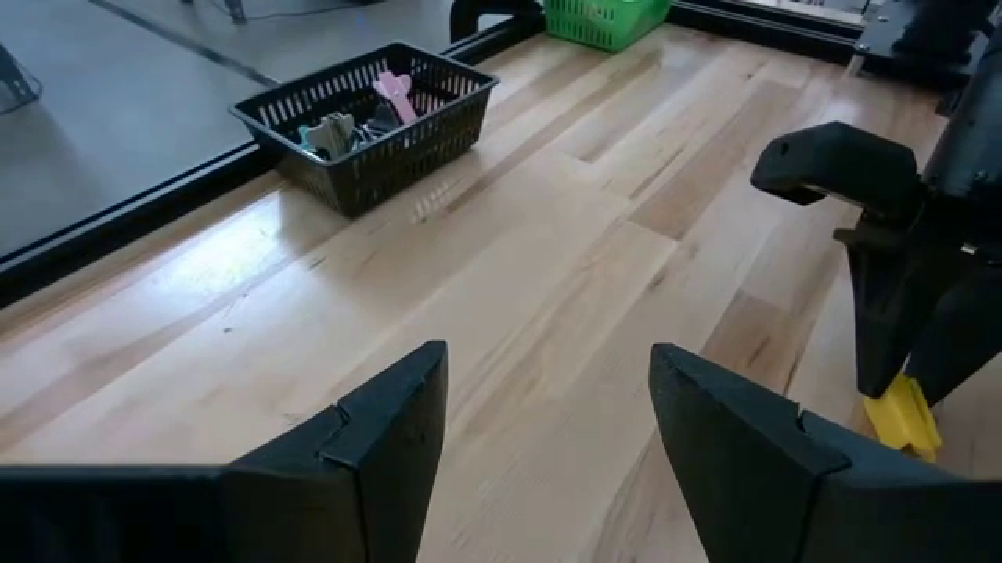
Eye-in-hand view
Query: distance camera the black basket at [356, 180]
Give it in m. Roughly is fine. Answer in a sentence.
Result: The distance between the lens and the black basket at [356, 180] is 0.31 metres.
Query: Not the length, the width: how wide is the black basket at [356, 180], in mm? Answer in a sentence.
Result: To fit around the black basket at [356, 180], the fingers should spread 160 millimetres.
